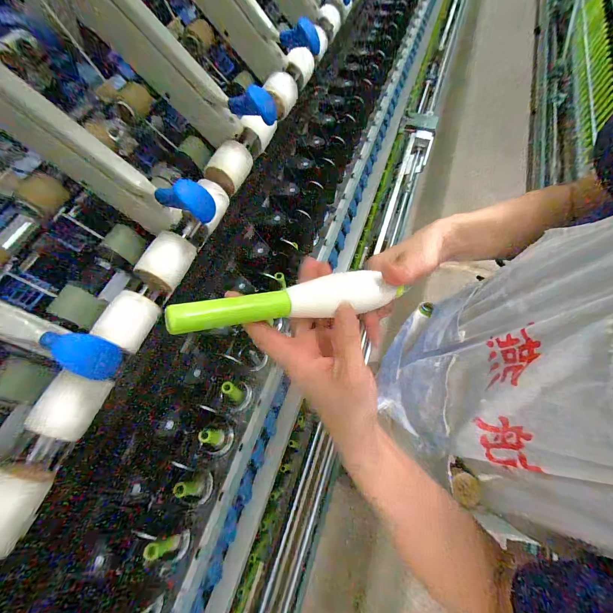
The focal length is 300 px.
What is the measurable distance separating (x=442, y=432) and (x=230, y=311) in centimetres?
29.2

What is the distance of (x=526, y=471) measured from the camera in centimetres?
24.0

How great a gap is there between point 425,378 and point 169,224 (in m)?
0.354

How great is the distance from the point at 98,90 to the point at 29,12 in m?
0.065

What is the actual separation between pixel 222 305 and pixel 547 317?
10.39 inches

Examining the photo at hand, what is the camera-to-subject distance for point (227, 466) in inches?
17.99

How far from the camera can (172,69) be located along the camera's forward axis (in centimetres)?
29.5

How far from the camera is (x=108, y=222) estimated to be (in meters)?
0.289

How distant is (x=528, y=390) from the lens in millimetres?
251

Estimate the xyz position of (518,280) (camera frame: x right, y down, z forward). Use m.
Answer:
(0.209, -0.025, 0.295)

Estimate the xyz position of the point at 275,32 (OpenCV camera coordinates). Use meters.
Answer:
(-0.038, -0.334, 0.365)

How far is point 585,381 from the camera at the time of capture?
0.687 ft

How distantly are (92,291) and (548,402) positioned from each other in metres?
0.410

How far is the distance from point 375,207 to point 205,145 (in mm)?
1062

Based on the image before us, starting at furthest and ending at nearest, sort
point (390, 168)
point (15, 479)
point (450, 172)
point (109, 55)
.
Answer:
point (450, 172) > point (390, 168) > point (109, 55) > point (15, 479)

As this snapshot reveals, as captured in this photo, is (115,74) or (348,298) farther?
(115,74)

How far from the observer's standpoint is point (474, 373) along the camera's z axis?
31.4 cm

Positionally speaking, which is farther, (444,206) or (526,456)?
(444,206)

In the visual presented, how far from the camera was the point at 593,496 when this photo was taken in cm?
19.1

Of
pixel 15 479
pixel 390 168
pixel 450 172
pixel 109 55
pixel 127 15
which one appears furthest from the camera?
pixel 450 172

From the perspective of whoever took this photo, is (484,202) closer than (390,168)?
No

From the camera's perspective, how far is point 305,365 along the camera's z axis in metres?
0.228

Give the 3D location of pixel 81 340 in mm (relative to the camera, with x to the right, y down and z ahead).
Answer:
(-146, 22, 194)
